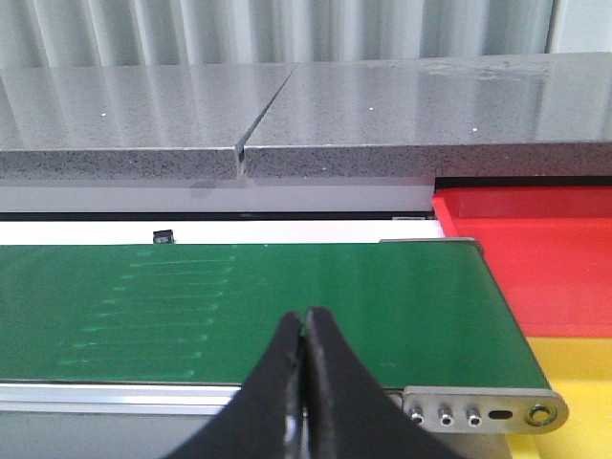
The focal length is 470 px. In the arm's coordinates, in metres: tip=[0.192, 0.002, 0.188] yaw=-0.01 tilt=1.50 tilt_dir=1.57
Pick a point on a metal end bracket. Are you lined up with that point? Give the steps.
Metal end bracket: at (478, 410)
Where the gripper would land if lowered vertically: below the image
Offset right in the image: about 0.073 m
Offset up in the image: about 0.084 m
Image right, in the arm's axes = (cos(yaw), sin(yaw)) = (cos(-0.01), sin(-0.01)) = (1.000, -0.010)
Image up, in the arm's axes = (-sin(yaw), cos(yaw)) = (0.010, 1.000)
Move = offset right * image right + offset up * image up = 0.073 * (1.000, -0.010) + 0.084 * (0.010, 1.000) = (0.074, 0.083) m
New position = tip + move = (0.192, 0.002) + (0.074, 0.083) = (0.266, 0.085) m
Length of the move = sqrt(0.074^2 + 0.083^2) = 0.111 m
Lined up (within 0.02 m)? 0.111 >= 0.02, so no
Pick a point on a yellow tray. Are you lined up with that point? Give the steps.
Yellow tray: at (574, 383)
Where the gripper would land if lowered vertically: below the image
Offset right in the image: about 0.164 m
Offset up in the image: about 0.157 m
Image right, in the arm's axes = (cos(yaw), sin(yaw)) = (cos(-0.01), sin(-0.01)) = (1.000, -0.010)
Image up, in the arm's axes = (-sin(yaw), cos(yaw)) = (0.010, 1.000)
Move = offset right * image right + offset up * image up = 0.164 * (1.000, -0.010) + 0.157 * (0.010, 1.000) = (0.166, 0.155) m
New position = tip + move = (0.192, 0.002) + (0.166, 0.155) = (0.358, 0.157) m
Length of the move = sqrt(0.166^2 + 0.155^2) = 0.227 m
Lined up (within 0.02 m)? 0.227 >= 0.02, so no
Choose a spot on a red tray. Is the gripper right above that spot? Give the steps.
Red tray: at (535, 259)
Where the gripper would land if lowered vertically: below the image
Offset right in the image: about 0.207 m
Offset up in the image: about 0.316 m
Image right, in the arm's axes = (cos(yaw), sin(yaw)) = (cos(-0.01), sin(-0.01)) = (1.000, -0.010)
Image up, in the arm's axes = (-sin(yaw), cos(yaw)) = (0.010, 1.000)
Move = offset right * image right + offset up * image up = 0.207 * (1.000, -0.010) + 0.316 * (0.010, 1.000) = (0.210, 0.314) m
New position = tip + move = (0.192, 0.002) + (0.210, 0.314) = (0.402, 0.316) m
Length of the move = sqrt(0.210^2 + 0.314^2) = 0.378 m
Lined up (within 0.02 m)? 0.378 >= 0.02, so no
